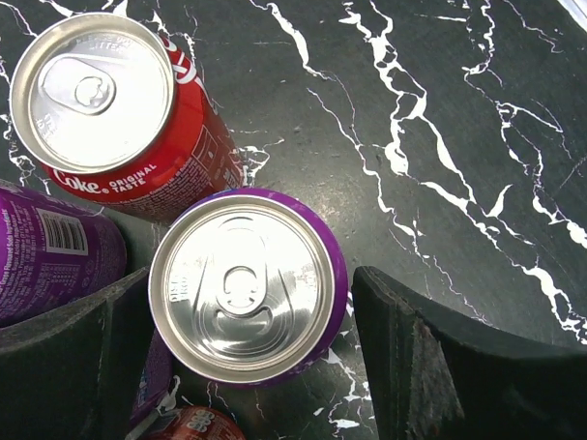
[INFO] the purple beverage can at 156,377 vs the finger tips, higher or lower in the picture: lower
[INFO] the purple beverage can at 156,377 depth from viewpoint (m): 0.200
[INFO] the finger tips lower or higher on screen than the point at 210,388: higher
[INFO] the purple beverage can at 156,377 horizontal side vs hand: left
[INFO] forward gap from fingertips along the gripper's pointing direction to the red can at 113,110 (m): 0.023
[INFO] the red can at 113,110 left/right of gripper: left
